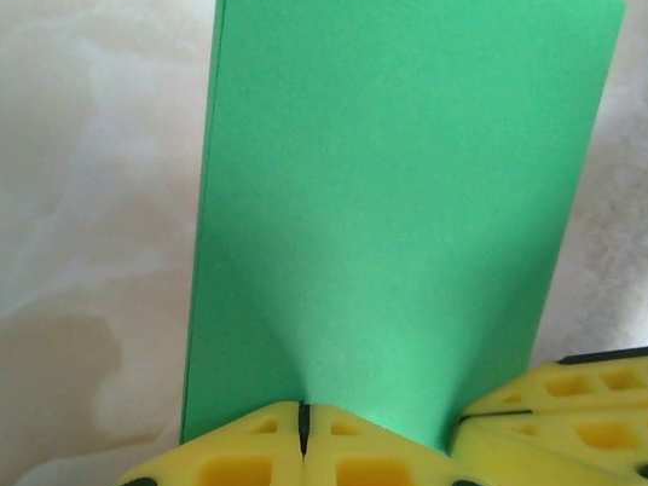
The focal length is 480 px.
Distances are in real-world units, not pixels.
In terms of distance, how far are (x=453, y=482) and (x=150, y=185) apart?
0.06m

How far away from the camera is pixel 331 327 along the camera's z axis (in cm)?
9.2

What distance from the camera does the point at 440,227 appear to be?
10.3 centimetres

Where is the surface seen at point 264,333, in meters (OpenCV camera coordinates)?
(-0.011, 0.016, 0.084)

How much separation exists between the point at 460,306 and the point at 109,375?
0.08 metres

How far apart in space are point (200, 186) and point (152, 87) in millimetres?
15

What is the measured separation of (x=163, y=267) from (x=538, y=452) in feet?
0.26

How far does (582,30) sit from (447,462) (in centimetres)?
10.2

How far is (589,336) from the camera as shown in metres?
0.16

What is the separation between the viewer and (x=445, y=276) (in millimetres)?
107

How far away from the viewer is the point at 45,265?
0.06m

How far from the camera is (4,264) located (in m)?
0.06

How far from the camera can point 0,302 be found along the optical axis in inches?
2.32

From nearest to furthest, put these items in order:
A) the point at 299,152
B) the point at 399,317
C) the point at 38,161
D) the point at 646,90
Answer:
the point at 38,161, the point at 299,152, the point at 399,317, the point at 646,90

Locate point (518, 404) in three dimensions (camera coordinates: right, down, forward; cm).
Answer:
(4.6, 3.8, 11.3)

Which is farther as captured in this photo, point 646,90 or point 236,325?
point 646,90

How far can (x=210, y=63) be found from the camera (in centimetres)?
6.8

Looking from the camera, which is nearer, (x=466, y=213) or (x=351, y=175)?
(x=351, y=175)

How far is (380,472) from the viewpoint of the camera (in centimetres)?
7.2

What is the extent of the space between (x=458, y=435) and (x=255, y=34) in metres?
0.10

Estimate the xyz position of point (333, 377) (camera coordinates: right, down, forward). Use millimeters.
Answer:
(2, 27, 95)

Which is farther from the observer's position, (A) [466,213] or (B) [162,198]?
(A) [466,213]

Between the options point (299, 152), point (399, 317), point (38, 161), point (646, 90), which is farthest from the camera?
point (646, 90)
